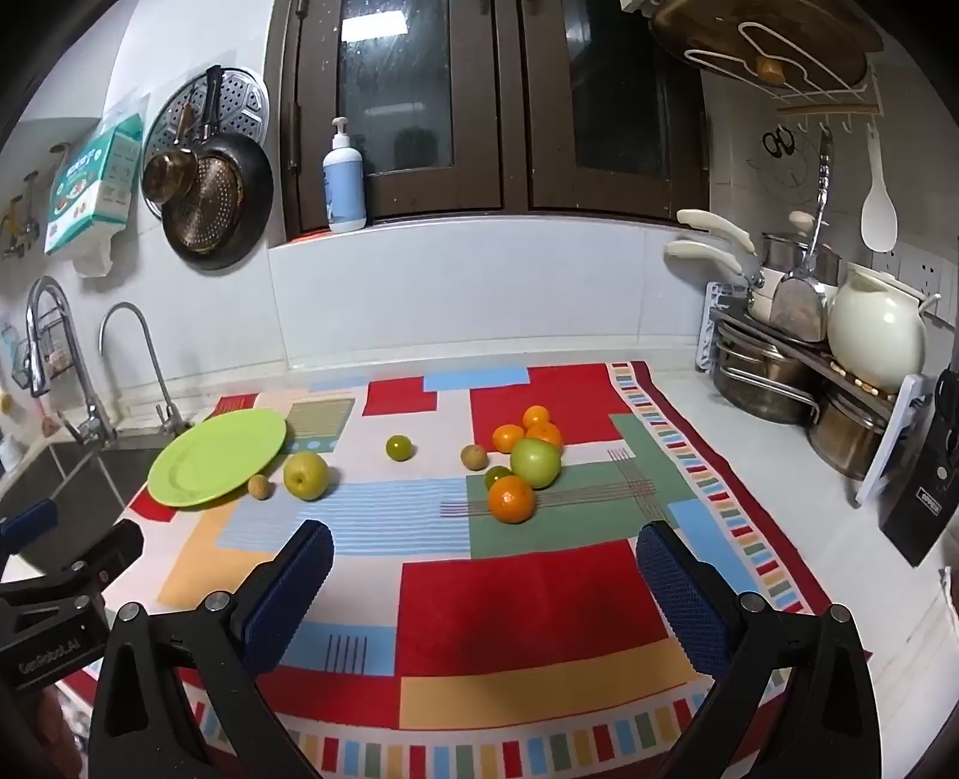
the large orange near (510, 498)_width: 0.041 m.
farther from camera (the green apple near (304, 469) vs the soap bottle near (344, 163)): The soap bottle.
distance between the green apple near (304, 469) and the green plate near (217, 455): 0.201 m.
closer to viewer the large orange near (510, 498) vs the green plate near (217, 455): The large orange.
